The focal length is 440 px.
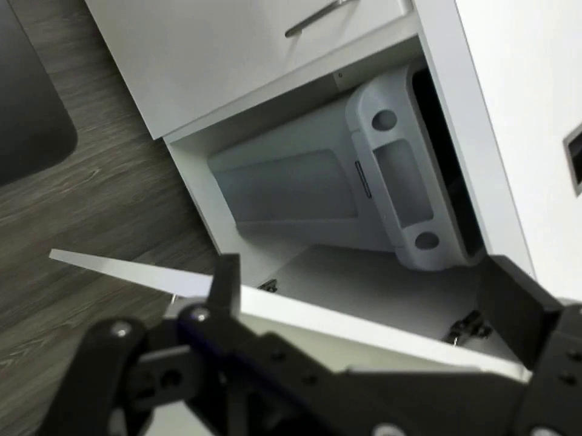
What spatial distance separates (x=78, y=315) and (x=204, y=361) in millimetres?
1209

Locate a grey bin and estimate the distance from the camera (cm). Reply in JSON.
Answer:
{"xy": [301, 188], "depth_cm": 82.0}

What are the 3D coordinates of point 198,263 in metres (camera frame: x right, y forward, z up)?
(-0.285, 1.359, -0.141)

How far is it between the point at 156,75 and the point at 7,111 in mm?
629

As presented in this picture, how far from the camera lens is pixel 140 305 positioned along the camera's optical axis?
4.140 feet

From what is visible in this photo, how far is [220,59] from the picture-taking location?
712mm

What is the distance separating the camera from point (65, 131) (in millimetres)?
339

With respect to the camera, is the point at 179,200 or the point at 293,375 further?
the point at 179,200

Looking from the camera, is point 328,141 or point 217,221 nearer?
point 328,141

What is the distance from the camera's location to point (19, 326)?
1.082 meters

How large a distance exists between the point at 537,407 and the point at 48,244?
1229mm

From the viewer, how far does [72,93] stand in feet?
3.742

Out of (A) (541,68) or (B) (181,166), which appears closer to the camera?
(A) (541,68)

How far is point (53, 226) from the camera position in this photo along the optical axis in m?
1.119

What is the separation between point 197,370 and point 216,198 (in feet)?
3.243

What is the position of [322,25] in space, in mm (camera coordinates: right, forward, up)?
(36, 524, 226)

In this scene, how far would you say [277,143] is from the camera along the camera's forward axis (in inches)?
31.89

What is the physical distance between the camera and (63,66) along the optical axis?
112.7 centimetres
